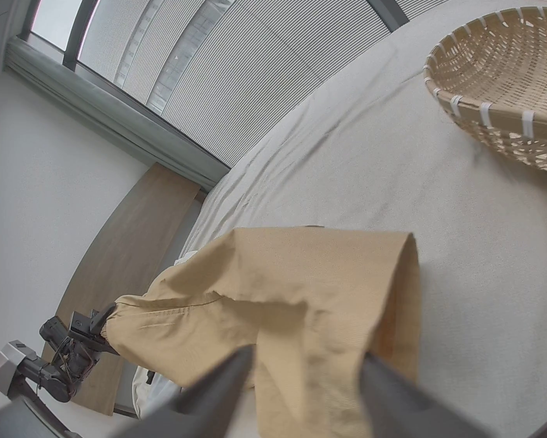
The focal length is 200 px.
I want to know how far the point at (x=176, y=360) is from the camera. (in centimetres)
22.0
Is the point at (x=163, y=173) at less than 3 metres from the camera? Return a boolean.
True
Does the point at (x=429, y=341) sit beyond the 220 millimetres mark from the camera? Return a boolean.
False
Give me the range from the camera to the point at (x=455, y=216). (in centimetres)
13.6
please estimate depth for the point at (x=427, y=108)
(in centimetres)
23.6
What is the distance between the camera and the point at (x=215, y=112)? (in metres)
1.268
